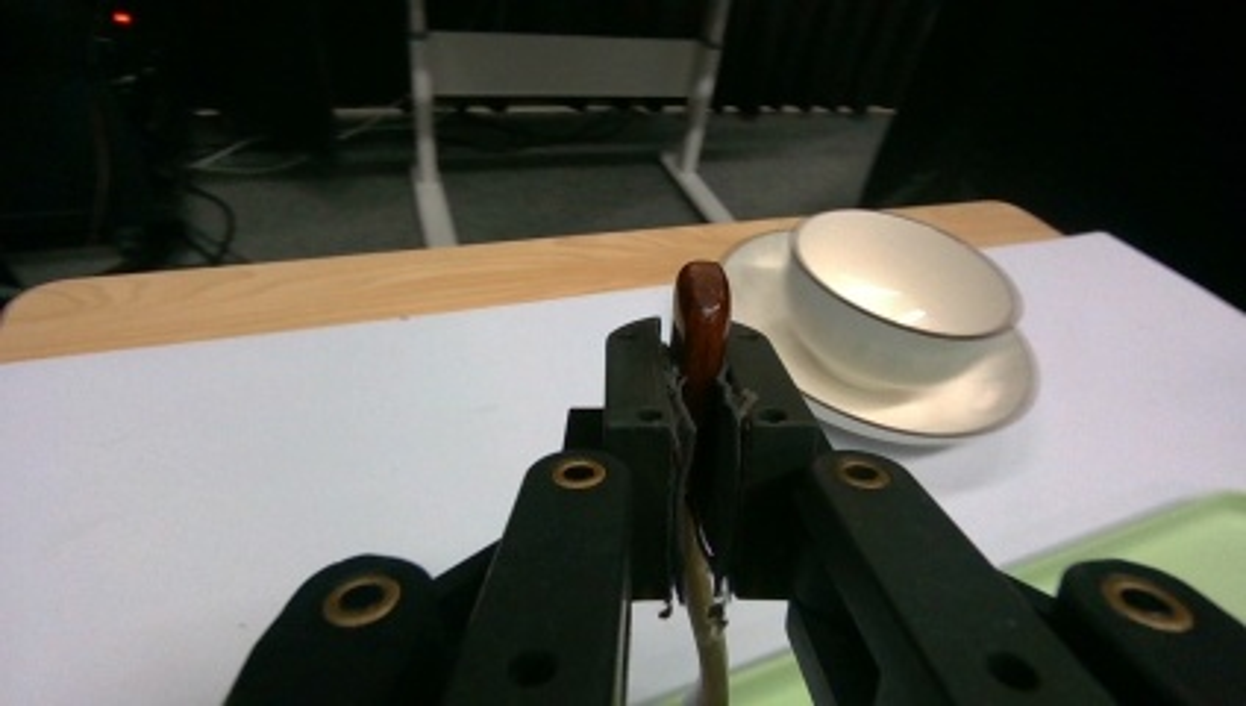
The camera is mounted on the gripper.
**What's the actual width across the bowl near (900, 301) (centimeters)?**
Approximately 11.5 centimeters.

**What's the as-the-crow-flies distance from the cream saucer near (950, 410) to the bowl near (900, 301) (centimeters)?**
Roughly 7.0 centimeters in a straight line.

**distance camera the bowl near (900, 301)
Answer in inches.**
It's about 14.4 inches away.

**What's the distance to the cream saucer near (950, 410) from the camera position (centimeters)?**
Approximately 33.1 centimeters.

